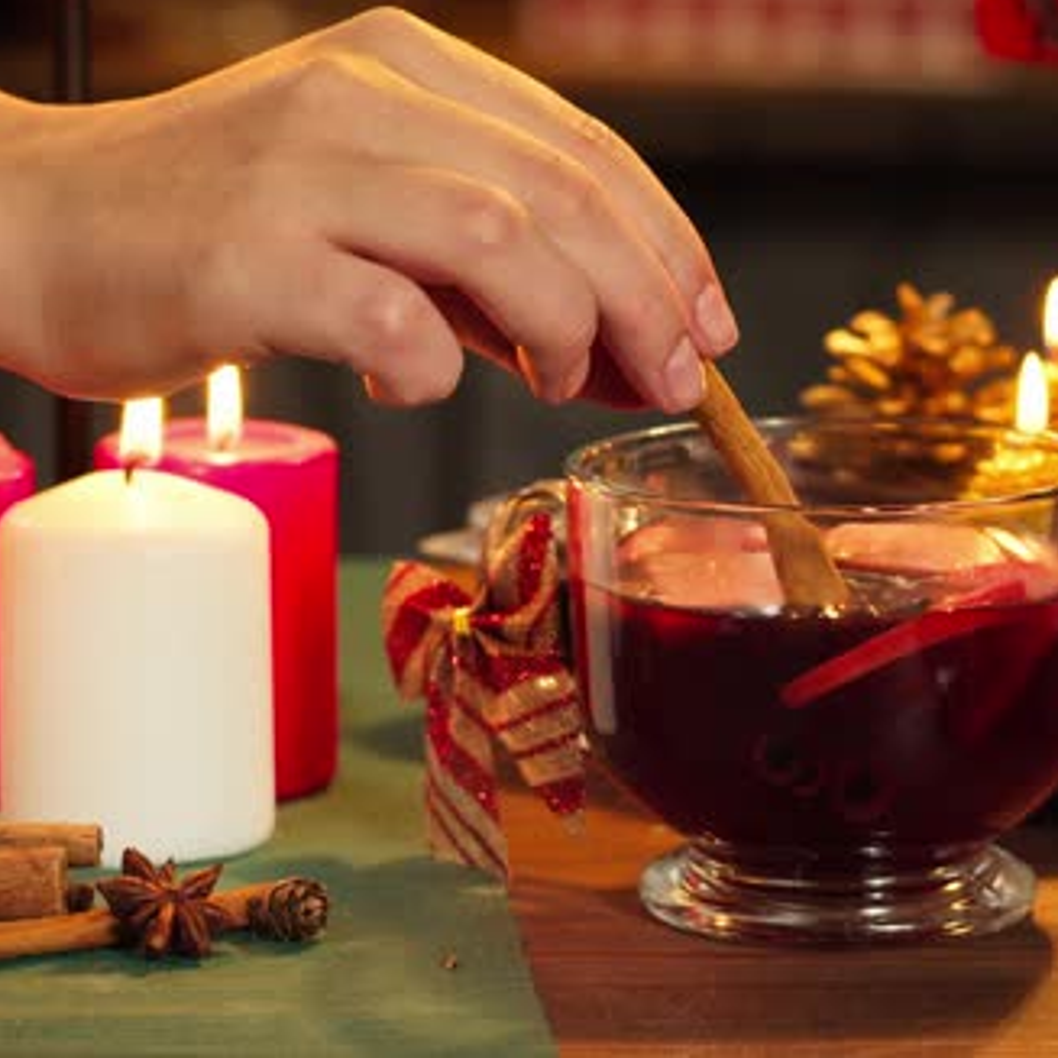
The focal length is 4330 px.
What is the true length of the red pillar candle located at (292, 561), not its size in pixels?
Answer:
9.5 centimeters
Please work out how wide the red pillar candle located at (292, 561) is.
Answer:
5.7 centimeters
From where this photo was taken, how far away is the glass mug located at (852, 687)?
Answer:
84.8 centimeters
